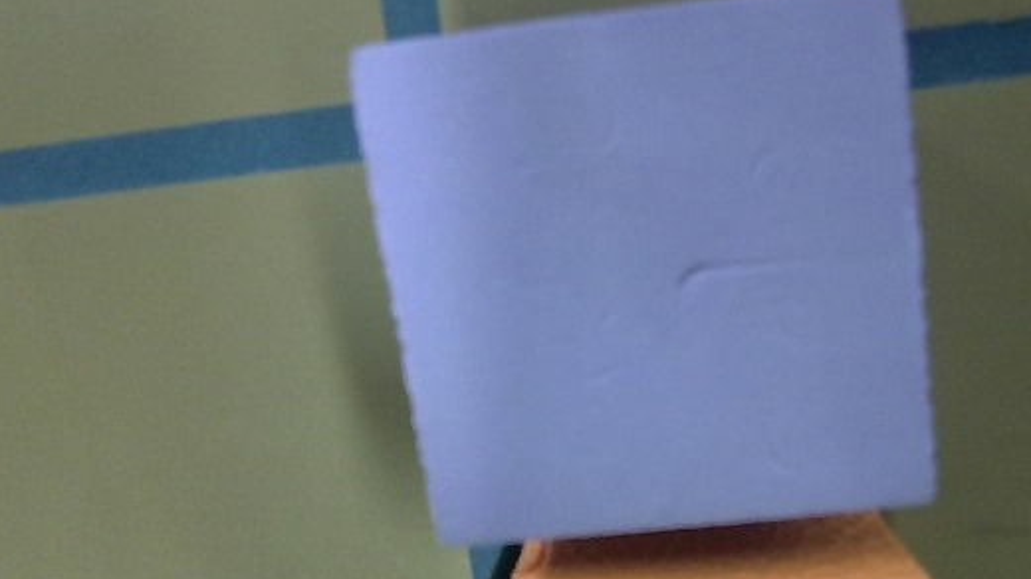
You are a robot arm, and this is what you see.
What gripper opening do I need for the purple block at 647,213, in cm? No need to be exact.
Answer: The purple block at 647,213: about 6 centimetres.
